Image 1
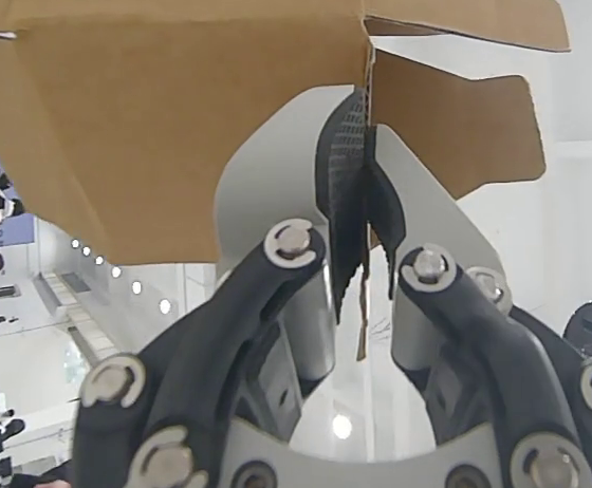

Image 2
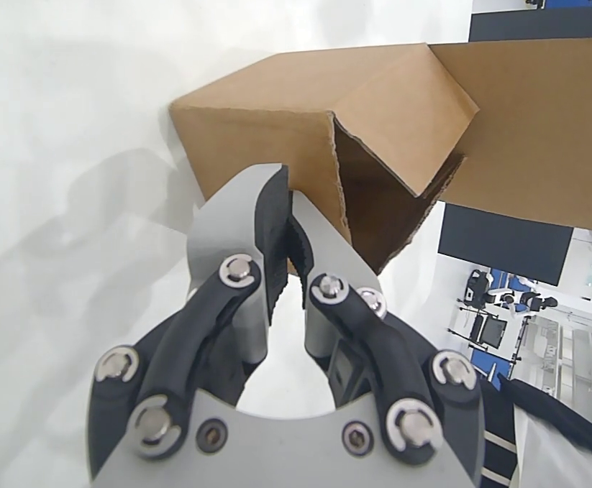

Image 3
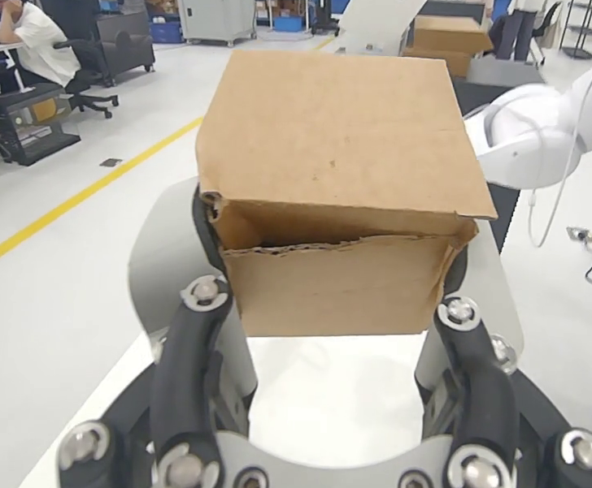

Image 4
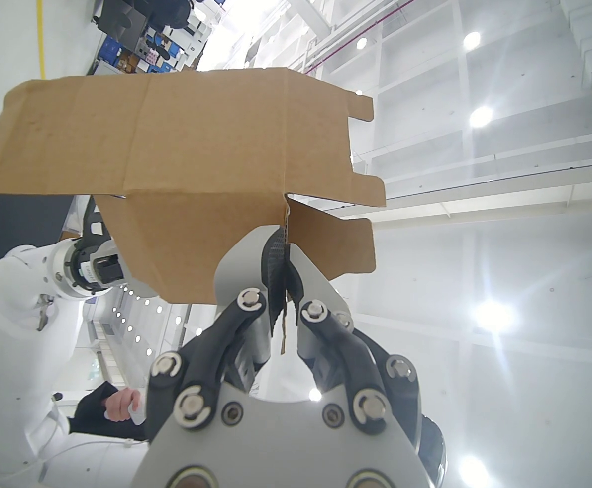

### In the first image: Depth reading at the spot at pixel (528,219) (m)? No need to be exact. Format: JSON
{"value_m": 7.0}

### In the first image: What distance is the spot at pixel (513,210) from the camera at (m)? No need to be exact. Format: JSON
{"value_m": 7.2}

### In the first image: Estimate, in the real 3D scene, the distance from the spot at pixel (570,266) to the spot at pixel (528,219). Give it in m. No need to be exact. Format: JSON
{"value_m": 0.8}

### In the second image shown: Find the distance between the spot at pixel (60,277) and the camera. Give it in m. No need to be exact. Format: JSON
{"value_m": 0.1}

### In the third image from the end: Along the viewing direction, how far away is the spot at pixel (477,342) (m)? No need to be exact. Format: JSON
{"value_m": 5.8}

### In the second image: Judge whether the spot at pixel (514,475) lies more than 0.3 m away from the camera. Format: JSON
{"value": true}

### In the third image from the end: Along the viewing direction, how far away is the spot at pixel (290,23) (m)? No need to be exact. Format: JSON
{"value_m": 0.2}

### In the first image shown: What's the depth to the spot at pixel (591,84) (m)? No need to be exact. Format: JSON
{"value_m": 5.9}

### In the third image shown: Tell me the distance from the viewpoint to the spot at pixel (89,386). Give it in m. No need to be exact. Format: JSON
{"value_m": 1.4}

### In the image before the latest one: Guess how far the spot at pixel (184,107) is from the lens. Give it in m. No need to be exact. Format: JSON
{"value_m": 3.7}

